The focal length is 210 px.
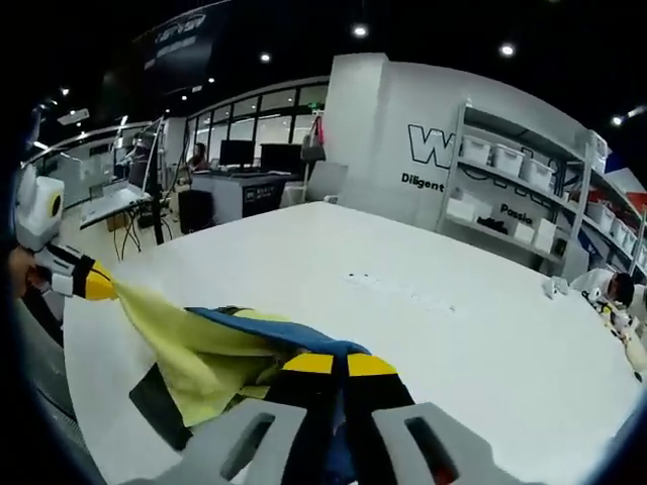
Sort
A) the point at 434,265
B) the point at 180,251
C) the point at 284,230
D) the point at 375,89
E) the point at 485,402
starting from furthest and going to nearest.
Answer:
the point at 375,89, the point at 284,230, the point at 434,265, the point at 180,251, the point at 485,402

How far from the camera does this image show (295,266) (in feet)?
1.534

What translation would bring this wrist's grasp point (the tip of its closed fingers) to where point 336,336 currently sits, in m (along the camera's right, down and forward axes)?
(-0.011, 0.067, 0.167)

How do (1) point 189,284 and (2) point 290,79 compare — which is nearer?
(1) point 189,284

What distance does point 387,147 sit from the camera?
7.694ft

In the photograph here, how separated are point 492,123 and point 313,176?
6.945ft

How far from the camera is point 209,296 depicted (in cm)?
32.3

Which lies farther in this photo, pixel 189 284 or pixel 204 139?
pixel 204 139

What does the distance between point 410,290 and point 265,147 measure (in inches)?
151.08

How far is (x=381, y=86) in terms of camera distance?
1.936 meters

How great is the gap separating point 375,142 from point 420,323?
8.033 feet

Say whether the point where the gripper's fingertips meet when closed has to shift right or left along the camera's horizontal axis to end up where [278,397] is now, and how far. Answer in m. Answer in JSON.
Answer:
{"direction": "left", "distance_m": 0.032}

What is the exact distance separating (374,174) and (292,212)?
1974 millimetres

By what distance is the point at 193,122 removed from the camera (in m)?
4.443

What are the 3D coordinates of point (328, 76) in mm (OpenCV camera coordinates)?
(-131, -2896, 2602)

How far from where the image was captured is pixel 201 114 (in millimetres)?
4214

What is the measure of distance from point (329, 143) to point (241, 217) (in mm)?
1385

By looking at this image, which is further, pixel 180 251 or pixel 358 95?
pixel 358 95

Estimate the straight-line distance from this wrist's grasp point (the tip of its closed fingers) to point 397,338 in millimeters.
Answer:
209

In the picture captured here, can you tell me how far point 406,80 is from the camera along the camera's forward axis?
1906mm

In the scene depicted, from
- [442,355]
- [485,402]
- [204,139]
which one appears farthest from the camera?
[204,139]

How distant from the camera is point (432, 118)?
6.499ft

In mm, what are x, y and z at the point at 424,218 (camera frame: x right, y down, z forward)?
(1077, -418, 2434)

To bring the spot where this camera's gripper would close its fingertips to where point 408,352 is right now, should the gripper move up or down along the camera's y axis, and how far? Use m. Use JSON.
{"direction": "down", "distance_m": 0.091}

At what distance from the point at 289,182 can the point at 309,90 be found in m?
2.090

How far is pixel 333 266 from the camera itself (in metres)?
0.490

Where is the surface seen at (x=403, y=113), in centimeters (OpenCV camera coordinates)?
(82.7, -170.2, 210.5)
